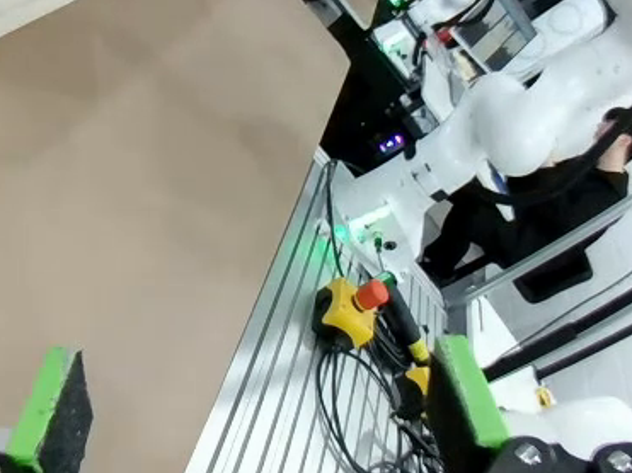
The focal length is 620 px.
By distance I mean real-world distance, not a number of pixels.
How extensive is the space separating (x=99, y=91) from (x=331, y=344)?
0.495 m

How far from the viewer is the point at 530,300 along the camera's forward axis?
9.080 ft

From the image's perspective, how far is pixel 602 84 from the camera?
2.793ft

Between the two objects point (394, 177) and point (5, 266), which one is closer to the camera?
point (5, 266)

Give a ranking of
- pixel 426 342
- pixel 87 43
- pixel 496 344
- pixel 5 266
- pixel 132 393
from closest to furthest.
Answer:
pixel 5 266, pixel 132 393, pixel 87 43, pixel 426 342, pixel 496 344

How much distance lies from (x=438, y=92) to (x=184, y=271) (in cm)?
194.8

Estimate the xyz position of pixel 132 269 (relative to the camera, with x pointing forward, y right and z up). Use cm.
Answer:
(43.8, -13.4, -2.5)

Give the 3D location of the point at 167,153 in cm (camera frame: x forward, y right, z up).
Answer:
(54.2, -13.3, 7.4)

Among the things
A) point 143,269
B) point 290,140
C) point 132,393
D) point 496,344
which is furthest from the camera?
point 496,344

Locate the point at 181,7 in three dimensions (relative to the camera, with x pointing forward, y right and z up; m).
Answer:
(0.703, -0.161, 0.278)

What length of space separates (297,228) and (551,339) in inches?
16.55

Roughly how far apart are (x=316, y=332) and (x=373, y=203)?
0.982ft

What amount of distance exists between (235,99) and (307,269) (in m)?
0.323

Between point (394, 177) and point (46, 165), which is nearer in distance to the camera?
point (46, 165)

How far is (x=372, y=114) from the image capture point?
2.095 m

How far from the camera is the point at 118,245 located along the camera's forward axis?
43.8 cm

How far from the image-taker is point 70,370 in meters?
0.134

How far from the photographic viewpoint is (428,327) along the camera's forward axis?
1.187 metres

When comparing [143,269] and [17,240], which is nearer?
[17,240]

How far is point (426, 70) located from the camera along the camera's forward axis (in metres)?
2.252

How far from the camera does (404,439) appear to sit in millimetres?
918

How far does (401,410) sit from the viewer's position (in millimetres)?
944

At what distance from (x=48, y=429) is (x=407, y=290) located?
42.80 inches
